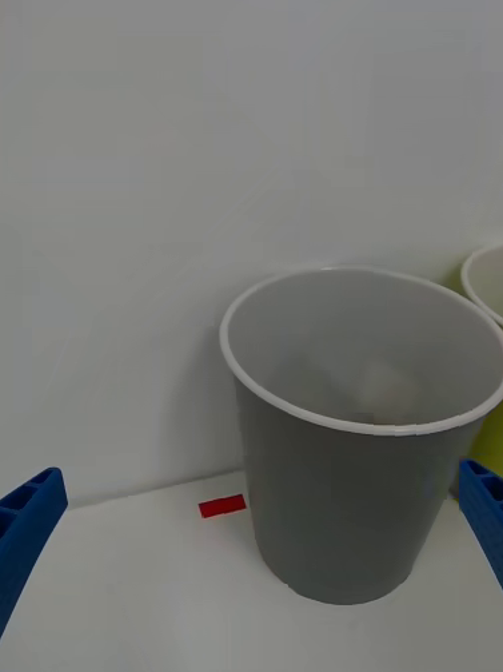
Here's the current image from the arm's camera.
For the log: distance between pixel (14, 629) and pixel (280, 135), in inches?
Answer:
Looks like 17.7 inches.
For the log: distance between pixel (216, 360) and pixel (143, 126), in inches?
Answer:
Looks like 8.4 inches.
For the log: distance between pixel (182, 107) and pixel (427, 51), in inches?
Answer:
Looks like 7.8 inches.
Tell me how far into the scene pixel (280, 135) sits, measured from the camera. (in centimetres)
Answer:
That's 39.8 centimetres.
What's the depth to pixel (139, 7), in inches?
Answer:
Its depth is about 13.1 inches.
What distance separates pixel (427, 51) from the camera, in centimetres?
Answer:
39.9 centimetres from the camera.
